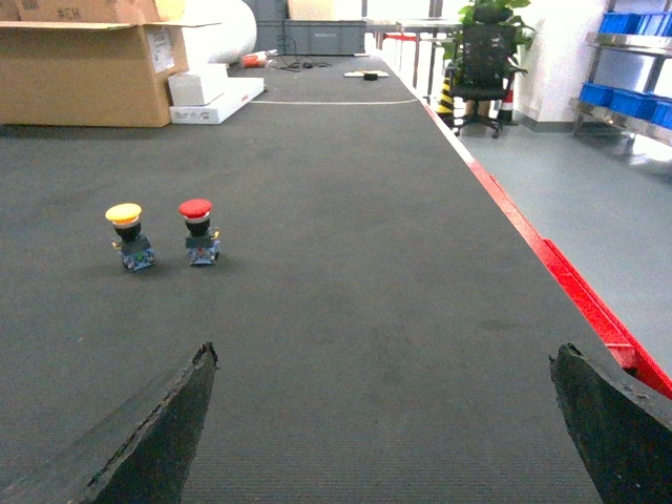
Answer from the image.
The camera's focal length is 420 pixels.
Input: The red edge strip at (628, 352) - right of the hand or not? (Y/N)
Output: Y
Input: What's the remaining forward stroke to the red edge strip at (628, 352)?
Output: 244 millimetres forward.
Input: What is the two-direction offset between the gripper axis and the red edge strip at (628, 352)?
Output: 271 millimetres right; 218 millimetres down.
